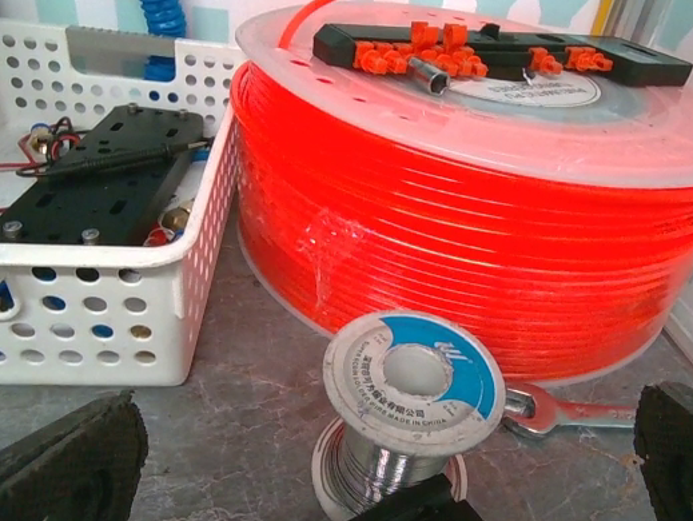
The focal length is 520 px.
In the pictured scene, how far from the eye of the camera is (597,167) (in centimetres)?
19.4

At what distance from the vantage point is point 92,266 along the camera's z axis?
18.1 centimetres

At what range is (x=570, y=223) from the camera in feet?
0.676

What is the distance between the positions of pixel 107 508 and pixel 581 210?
186 millimetres

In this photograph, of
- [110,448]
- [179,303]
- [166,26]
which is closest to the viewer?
[110,448]

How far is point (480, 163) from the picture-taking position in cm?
19.1

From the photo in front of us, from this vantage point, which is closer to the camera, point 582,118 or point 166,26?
point 582,118

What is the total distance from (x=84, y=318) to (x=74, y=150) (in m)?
0.186

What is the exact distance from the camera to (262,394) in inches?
9.54

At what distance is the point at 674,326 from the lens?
0.325 meters

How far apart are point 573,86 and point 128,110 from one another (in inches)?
12.60

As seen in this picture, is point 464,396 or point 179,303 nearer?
point 464,396

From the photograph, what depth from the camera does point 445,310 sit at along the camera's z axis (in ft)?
0.778

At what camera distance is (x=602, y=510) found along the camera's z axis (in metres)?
0.213

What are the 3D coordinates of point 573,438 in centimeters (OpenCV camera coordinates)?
(10.6, 8.3, 24.0)

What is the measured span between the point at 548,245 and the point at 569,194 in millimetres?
24

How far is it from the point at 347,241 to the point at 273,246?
56 mm

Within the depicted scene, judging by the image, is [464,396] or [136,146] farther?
[136,146]

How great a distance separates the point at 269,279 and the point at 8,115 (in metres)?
0.284

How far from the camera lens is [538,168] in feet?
0.615

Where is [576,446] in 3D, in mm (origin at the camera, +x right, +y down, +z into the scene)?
(106, 86, 237)

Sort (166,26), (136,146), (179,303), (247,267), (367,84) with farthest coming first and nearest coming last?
(166,26) > (136,146) > (247,267) > (367,84) > (179,303)

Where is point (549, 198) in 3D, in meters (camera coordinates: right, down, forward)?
(0.080, -0.024, 0.199)
